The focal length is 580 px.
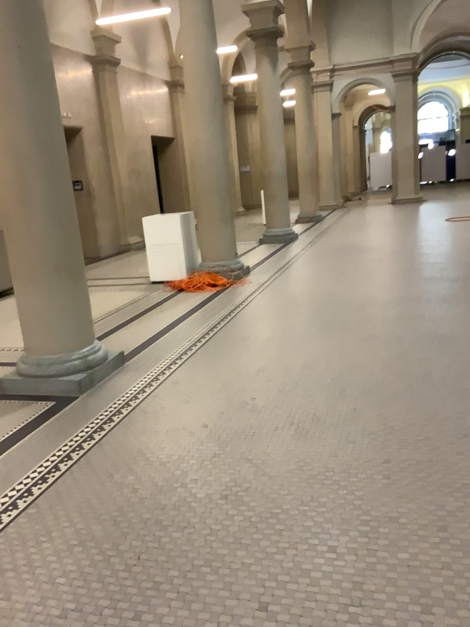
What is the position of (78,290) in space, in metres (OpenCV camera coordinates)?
(-1.24, -0.18, 4.58)

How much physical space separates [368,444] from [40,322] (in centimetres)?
261

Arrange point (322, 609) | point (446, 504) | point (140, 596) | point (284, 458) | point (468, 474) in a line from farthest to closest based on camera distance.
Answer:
1. point (284, 458)
2. point (468, 474)
3. point (446, 504)
4. point (140, 596)
5. point (322, 609)

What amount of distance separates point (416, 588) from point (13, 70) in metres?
3.91

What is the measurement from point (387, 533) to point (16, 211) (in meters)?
3.29

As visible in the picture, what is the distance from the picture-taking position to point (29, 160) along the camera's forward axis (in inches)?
161

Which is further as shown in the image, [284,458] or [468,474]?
[284,458]

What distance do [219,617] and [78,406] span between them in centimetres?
232

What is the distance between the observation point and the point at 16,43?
154 inches

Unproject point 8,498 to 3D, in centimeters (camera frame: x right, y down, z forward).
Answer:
(-113, 92, 291)

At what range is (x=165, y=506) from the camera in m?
2.73

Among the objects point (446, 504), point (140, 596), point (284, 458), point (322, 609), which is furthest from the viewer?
point (284, 458)

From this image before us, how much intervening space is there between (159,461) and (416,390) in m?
1.73

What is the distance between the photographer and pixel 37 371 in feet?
14.9

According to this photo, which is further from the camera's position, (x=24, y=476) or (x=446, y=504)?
(x=24, y=476)

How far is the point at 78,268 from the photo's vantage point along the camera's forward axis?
15.0 feet

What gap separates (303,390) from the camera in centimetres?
396

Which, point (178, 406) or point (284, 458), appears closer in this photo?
point (284, 458)

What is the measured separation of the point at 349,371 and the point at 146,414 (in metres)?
1.49

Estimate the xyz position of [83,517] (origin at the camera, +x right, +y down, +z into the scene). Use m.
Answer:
(-0.70, 0.95, 2.70)

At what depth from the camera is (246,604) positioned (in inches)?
81.6

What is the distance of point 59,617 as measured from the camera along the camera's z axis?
209 cm

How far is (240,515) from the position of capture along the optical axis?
103 inches
